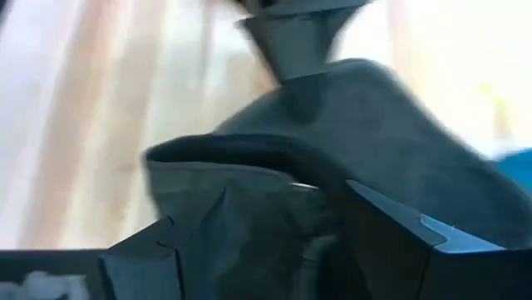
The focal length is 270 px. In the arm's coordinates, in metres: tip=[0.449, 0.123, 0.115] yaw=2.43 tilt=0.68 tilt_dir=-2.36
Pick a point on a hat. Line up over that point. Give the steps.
Hat: pixel (266, 200)
Spot straight below the gripper: (276, 210)
Offset right in the image ≈ -0.006 m
Offset up in the image ≈ 0.007 m
Image right, in the arm's axes = (cos(yaw), sin(yaw)) = (cos(2.43), sin(2.43)) = (-0.757, 0.653)
Image up, in the arm's axes = (-sin(yaw), cos(yaw)) = (-0.653, -0.757)
Move = offset right × image right + offset up × image up = -0.006 × (-0.757, 0.653) + 0.007 × (-0.653, -0.757) = (0.000, -0.009) m
New position = tip + move = (0.449, 0.123) + (0.000, -0.009) = (0.449, 0.114) m
Distance to move = √(0.000² + (-0.009)²) = 0.009 m
Already lined up (within 0.02 m)? 0.009 < 0.02, so yes
